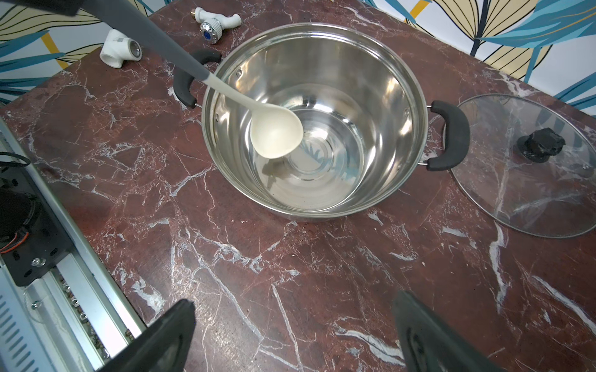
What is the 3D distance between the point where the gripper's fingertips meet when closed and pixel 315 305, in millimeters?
209

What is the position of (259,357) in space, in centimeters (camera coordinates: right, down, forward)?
(-4.1, 20.0, 25.7)

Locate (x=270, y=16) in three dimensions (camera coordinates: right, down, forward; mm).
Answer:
(-52, -361, 487)

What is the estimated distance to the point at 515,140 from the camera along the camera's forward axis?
14.07 inches

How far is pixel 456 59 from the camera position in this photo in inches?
16.88

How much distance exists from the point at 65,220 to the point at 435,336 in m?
0.464

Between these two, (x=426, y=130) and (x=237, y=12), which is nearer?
(x=426, y=130)

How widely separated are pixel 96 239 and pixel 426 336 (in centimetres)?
41.3

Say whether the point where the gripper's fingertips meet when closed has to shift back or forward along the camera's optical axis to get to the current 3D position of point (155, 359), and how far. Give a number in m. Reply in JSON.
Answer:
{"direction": "back", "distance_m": 0.026}

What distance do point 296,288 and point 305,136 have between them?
0.738 ft

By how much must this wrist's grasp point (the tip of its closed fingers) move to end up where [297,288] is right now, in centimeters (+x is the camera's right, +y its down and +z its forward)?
(0.6, 8.3, 18.8)

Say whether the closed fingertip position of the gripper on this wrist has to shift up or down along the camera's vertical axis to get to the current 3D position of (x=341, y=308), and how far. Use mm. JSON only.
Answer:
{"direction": "down", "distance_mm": 104}

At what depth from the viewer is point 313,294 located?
0.280 meters

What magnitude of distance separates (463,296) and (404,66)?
291 mm

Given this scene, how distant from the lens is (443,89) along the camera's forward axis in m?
0.402

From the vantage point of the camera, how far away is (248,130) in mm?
333

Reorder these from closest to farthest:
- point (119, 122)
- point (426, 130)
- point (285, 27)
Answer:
1. point (426, 130)
2. point (285, 27)
3. point (119, 122)

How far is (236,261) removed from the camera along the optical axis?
0.972 feet

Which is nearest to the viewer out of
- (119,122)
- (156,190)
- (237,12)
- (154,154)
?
(156,190)

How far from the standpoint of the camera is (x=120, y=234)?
312 mm

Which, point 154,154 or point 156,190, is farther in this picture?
point 154,154

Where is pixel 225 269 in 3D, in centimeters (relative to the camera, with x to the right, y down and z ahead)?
(-9.4, 11.3, 29.3)

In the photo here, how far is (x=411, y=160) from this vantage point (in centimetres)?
22.2

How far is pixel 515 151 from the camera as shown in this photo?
35.1 centimetres

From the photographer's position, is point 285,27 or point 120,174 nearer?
point 285,27

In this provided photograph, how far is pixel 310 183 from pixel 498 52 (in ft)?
1.553

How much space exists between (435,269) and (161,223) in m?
0.400
